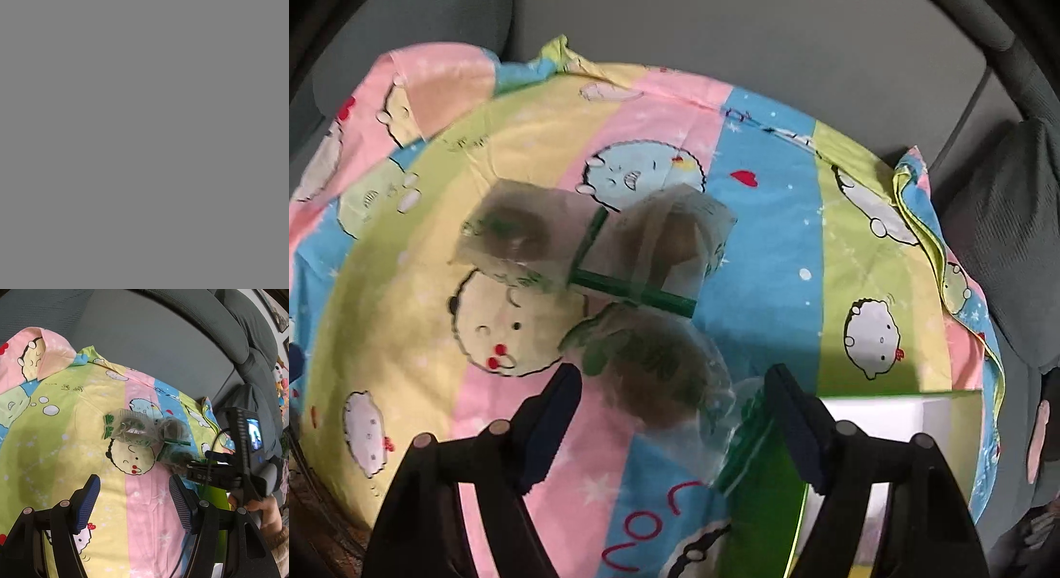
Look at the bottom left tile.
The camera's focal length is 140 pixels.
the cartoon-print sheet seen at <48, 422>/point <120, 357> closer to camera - the cartoon-print sheet seen at <48, 422>
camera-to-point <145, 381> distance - 48.7 centimeters
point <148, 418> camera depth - 27.7 centimeters
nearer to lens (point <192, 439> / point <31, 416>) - point <31, 416>
